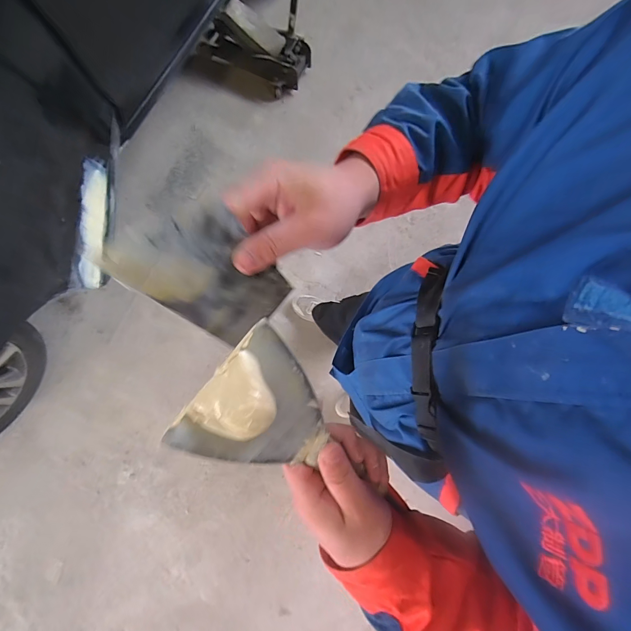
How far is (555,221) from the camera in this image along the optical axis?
239 millimetres

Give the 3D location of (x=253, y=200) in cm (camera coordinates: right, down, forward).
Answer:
(-4.2, -7.8, 23.5)

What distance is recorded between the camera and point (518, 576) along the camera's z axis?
0.24 metres

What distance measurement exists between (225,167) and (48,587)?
2013mm

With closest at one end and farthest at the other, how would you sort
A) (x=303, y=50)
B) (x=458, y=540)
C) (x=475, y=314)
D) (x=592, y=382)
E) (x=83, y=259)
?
(x=592, y=382), (x=475, y=314), (x=458, y=540), (x=83, y=259), (x=303, y=50)

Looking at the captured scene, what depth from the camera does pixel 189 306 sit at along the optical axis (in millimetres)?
238

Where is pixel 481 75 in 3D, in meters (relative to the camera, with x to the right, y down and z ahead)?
(0.158, -0.229, 0.329)

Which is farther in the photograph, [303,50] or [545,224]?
[303,50]

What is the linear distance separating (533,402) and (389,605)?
7.83 inches

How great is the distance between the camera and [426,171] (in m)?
0.32

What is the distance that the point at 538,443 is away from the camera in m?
0.21

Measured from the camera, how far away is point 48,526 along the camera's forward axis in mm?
1417

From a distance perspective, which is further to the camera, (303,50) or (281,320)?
(303,50)

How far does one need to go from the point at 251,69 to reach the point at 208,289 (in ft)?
6.54

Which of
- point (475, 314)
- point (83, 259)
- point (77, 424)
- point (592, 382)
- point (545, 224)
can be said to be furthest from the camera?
point (77, 424)

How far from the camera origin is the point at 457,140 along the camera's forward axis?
0.33 meters

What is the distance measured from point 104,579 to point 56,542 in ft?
1.20

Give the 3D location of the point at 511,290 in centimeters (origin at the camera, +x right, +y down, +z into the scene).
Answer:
(15.1, -1.9, 26.4)

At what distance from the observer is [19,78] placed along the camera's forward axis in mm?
1497

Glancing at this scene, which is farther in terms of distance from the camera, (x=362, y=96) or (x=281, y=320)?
(x=362, y=96)

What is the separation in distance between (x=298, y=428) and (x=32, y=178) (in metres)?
0.98

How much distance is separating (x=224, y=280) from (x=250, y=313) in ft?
0.14

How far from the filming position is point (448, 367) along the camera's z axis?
343 mm
